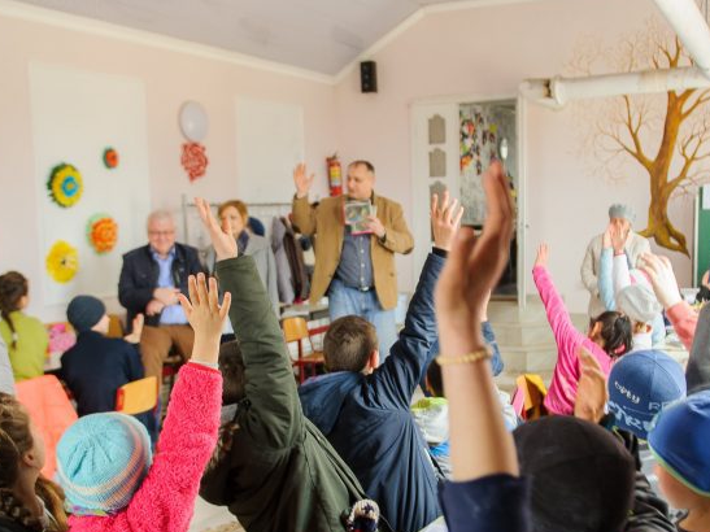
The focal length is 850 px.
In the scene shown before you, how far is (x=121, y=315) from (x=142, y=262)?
0.91 meters

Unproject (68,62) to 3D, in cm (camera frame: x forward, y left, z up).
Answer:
(654, 214, 150)

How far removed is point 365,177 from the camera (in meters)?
5.85

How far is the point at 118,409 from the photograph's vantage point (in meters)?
4.15

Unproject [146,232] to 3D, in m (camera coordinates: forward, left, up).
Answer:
(7.11, 1.72, 0.26)

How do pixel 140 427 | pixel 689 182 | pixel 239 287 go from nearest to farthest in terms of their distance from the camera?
pixel 140 427
pixel 239 287
pixel 689 182

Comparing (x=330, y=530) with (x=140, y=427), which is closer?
(x=140, y=427)

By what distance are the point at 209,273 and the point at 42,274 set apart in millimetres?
1269

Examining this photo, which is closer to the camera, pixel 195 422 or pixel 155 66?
pixel 195 422

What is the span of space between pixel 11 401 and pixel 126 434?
23cm

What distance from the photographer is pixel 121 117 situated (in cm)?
693

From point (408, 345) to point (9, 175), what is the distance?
463 centimetres

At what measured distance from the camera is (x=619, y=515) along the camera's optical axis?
103 centimetres

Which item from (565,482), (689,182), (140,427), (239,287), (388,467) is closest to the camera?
(565,482)

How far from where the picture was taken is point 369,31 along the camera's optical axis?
916cm

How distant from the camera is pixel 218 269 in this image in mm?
1893

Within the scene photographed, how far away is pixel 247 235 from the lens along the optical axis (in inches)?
255

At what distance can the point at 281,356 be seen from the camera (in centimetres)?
190

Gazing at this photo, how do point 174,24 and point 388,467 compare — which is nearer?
point 388,467

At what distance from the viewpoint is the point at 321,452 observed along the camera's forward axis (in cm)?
203

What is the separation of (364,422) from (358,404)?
2.0 inches

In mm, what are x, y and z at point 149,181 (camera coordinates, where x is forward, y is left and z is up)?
(7150, 1689, 692)

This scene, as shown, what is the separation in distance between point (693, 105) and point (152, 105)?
4.98 metres
